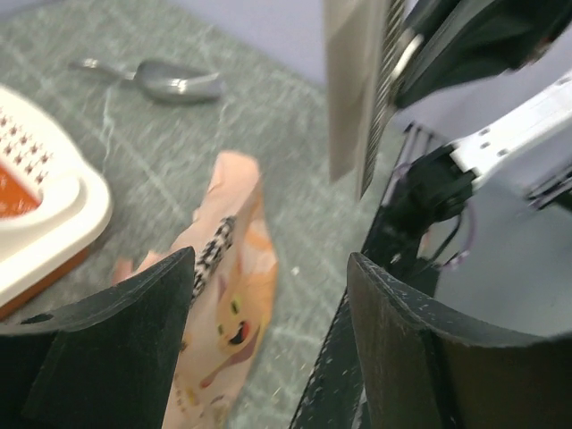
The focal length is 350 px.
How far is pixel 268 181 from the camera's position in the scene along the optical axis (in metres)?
0.552

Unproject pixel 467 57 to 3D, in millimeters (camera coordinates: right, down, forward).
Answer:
(92, -80, 175)

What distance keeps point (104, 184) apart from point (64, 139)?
0.070m

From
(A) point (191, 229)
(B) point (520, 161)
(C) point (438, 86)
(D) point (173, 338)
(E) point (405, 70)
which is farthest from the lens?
(B) point (520, 161)

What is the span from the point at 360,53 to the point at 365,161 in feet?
0.184

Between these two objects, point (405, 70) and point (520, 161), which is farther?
point (520, 161)

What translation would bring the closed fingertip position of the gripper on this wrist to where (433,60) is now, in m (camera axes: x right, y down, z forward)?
(0.072, -0.087, 0.004)

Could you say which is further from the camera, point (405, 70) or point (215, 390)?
point (215, 390)

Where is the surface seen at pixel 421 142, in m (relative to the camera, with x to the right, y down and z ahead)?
(0.287, -0.156, 0.733)

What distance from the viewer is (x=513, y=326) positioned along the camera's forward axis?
0.525m

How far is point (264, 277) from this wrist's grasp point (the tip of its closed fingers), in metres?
0.205

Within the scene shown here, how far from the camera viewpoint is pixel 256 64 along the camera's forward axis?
0.726 m

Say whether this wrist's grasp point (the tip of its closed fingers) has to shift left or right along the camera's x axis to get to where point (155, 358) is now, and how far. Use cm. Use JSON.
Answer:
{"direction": "left", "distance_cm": 3.3}

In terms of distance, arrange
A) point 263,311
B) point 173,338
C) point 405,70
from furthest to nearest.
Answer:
point 263,311
point 405,70
point 173,338

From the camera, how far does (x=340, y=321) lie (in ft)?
1.485

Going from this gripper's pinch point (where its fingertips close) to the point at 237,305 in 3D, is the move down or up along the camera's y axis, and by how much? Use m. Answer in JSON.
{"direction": "down", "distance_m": 0.061}

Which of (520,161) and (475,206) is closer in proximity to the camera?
(475,206)

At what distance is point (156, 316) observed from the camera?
0.105m

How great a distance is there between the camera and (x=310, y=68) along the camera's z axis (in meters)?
0.765

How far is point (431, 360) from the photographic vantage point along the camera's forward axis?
63 millimetres

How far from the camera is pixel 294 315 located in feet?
1.446

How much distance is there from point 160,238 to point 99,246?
0.231 ft

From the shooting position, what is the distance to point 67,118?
511 mm

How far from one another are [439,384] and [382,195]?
57.3 cm

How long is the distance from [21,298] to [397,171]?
1.945 ft

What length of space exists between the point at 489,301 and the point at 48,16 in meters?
0.899

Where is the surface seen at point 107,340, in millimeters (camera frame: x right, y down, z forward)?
(-39, 27, 76)
